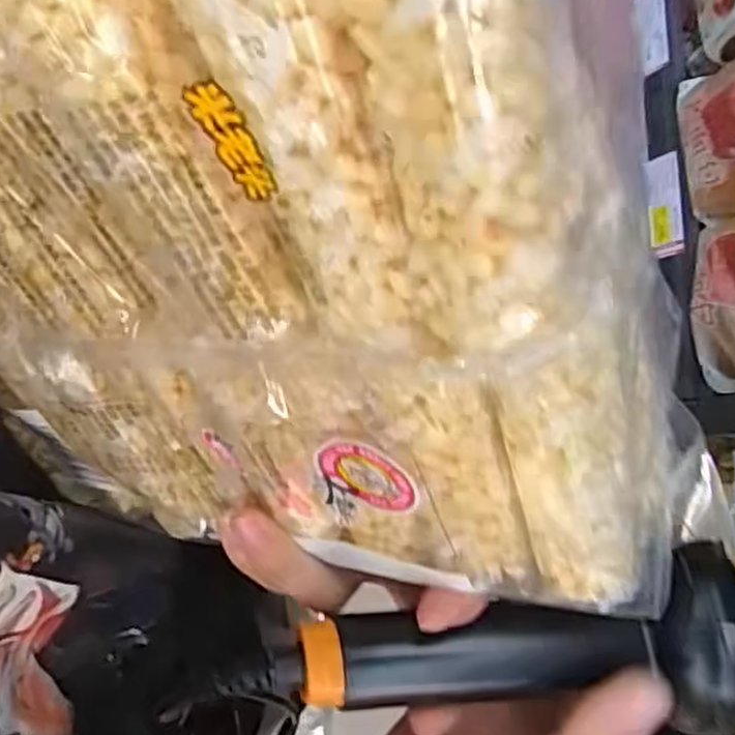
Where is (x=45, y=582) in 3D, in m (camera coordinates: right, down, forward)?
(-0.111, 0.073, 0.267)

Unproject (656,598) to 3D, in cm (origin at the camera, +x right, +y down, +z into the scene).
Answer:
(8.2, 6.5, 23.5)

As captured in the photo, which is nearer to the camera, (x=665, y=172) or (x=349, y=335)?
(x=349, y=335)

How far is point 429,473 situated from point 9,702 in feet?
0.59

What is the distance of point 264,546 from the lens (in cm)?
26.1

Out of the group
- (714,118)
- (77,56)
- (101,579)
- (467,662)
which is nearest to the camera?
(77,56)

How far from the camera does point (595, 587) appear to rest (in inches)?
8.74

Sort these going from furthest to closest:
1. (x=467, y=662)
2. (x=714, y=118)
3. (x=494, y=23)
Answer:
(x=714, y=118)
(x=467, y=662)
(x=494, y=23)

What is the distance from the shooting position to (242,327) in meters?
0.18

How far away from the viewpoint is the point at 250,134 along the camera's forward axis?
133mm

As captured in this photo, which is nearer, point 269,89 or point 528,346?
point 269,89

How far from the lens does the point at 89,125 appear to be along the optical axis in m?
0.14

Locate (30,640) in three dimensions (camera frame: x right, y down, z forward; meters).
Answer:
(-0.123, 0.099, 0.285)

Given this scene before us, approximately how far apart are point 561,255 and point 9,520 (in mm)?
188

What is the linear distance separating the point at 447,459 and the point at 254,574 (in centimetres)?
10.3

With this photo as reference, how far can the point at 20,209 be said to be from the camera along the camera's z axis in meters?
0.18

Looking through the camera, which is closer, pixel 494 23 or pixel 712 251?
pixel 494 23

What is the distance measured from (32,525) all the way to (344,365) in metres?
0.13

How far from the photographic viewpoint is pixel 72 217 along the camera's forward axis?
176 mm

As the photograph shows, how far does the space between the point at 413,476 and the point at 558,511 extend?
3.7 centimetres

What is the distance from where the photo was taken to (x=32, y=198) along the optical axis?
0.17 meters

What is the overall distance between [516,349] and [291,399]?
75 mm

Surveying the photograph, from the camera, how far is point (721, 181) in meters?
0.69
